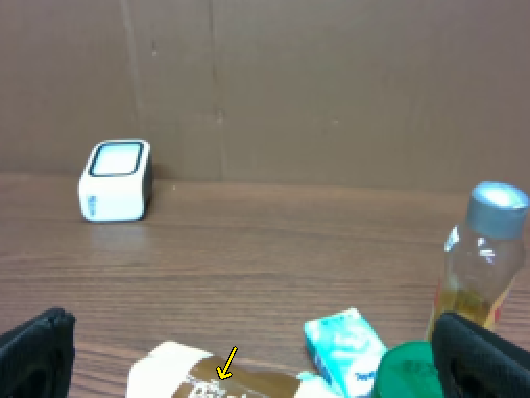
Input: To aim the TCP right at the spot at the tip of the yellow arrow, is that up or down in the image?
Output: down
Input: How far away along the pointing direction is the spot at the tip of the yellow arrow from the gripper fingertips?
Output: 92 mm
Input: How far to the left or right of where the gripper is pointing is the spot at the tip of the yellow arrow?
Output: left by 27 mm
